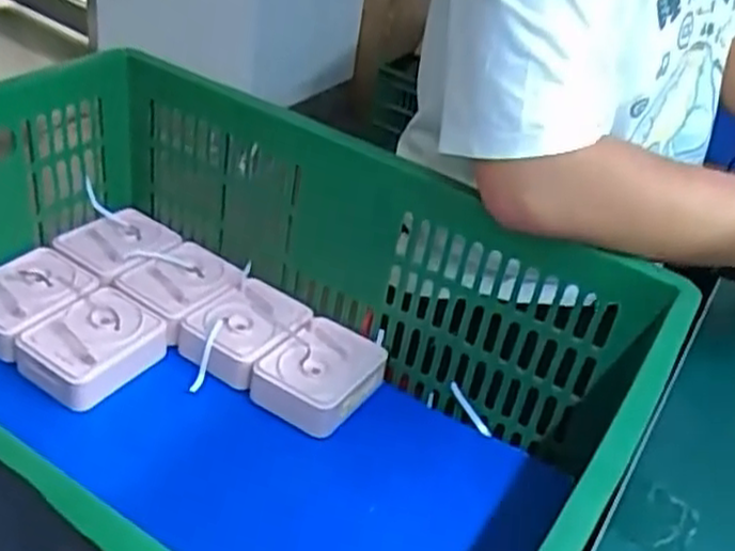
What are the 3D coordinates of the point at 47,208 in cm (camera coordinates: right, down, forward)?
(-36.3, -7.6, 88.9)

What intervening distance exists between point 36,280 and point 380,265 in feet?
1.199

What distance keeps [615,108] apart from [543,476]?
1.208 ft

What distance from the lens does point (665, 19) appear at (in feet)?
2.582

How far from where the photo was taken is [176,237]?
94.4 centimetres

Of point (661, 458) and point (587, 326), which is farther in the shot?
point (587, 326)

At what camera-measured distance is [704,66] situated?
35.34 inches

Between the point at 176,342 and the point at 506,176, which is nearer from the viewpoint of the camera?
the point at 506,176

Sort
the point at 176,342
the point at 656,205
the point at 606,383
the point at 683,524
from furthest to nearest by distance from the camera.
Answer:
the point at 176,342, the point at 606,383, the point at 656,205, the point at 683,524

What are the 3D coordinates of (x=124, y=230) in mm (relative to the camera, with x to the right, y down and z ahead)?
(-288, -54, 931)

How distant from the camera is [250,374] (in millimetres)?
797

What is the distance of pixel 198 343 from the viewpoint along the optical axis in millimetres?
829

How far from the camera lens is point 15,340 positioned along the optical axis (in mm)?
767

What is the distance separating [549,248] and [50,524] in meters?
0.482

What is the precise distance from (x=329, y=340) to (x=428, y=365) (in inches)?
4.23

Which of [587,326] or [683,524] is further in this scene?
[587,326]

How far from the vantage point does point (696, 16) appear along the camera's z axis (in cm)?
82.9

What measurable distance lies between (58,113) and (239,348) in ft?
1.039

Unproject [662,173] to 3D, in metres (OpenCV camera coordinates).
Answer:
(0.238, -0.082, 0.653)

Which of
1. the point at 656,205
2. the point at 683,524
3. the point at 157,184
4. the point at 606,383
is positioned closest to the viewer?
the point at 683,524

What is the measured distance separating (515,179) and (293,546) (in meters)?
0.374

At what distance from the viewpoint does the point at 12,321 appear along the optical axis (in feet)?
2.549

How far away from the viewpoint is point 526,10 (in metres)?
0.636
